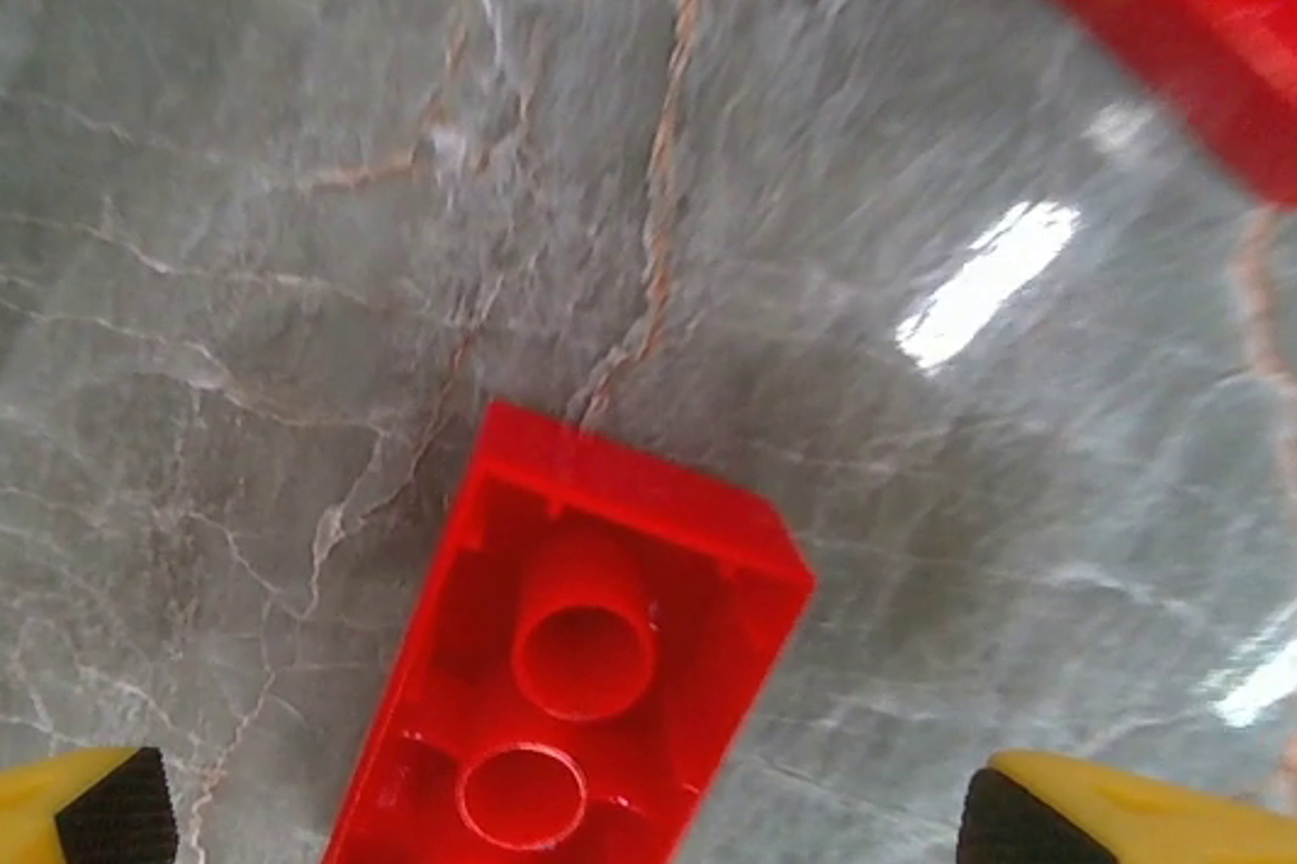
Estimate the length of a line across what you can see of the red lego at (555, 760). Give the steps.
Real size: about 3.1 cm
Edge pixels: (384, 697), (694, 812)
Apparent size = sqrt((694 - 384)^2 + (812 - 697)^2) = 331 px
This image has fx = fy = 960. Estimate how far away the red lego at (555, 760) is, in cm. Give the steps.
Depth = focal length * real size / apparent size = 960 * 3.1 / 331 = 9.0 cm
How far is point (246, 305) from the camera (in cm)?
9.8
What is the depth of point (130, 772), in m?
0.086
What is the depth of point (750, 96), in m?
0.092
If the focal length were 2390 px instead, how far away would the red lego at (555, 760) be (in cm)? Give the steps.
Depth = focal length * real size / apparent size = 2390 * 3.1 / 331 = 22.4 cm
